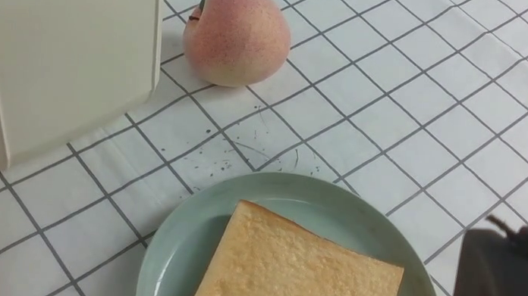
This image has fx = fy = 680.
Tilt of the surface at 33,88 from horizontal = 89°
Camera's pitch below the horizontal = 51°
